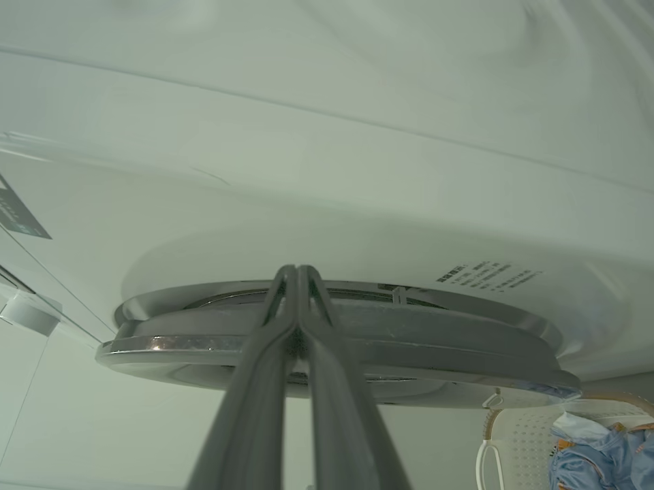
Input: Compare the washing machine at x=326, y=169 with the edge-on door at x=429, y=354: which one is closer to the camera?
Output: the washing machine
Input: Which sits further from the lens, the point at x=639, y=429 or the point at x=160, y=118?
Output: the point at x=639, y=429
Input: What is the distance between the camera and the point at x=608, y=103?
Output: 8.4 inches
